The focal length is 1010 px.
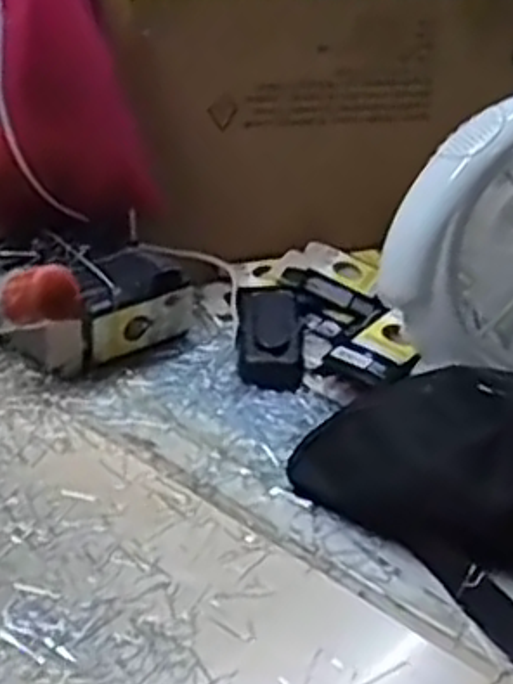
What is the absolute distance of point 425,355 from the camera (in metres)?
0.72

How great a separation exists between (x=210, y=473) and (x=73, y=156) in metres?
0.27

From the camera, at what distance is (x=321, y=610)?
0.56 meters

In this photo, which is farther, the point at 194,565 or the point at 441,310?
the point at 441,310

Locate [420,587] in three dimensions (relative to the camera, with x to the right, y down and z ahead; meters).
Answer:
(0.093, 0.139, 0.579)

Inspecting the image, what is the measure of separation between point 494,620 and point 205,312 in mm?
370

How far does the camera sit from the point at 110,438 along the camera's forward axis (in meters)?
0.70

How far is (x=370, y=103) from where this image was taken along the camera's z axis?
854 millimetres

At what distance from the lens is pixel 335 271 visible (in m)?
0.87

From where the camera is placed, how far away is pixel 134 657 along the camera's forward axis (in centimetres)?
53.0

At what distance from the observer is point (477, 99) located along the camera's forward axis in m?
0.92

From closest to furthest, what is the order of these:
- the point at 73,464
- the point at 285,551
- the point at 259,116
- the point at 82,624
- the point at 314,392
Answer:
1. the point at 82,624
2. the point at 285,551
3. the point at 73,464
4. the point at 314,392
5. the point at 259,116

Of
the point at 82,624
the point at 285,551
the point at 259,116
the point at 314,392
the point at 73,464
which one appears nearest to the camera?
the point at 82,624

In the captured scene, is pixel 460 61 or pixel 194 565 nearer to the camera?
pixel 194 565

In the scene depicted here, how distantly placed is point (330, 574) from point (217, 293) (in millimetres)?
321

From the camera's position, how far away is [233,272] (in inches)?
34.26

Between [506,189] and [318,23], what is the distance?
0.23m

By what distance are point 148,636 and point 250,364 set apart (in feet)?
0.89

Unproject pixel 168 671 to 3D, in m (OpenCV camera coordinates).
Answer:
(-0.044, 0.167, 0.524)

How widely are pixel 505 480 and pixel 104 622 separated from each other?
0.23 meters

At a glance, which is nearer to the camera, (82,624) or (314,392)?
(82,624)

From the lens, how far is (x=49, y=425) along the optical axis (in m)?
0.70

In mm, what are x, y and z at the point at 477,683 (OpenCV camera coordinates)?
(114, 176, 528)
